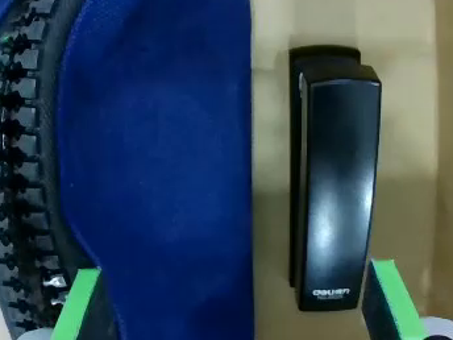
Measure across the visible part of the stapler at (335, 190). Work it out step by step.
Physical size ≈ 12.3 cm
Opposite edges: (335, 46), (335, 310)
Size in the image = 310 - 46 = 264 px
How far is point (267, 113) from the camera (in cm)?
22.0
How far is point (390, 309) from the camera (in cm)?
11.2
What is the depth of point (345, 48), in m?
0.21
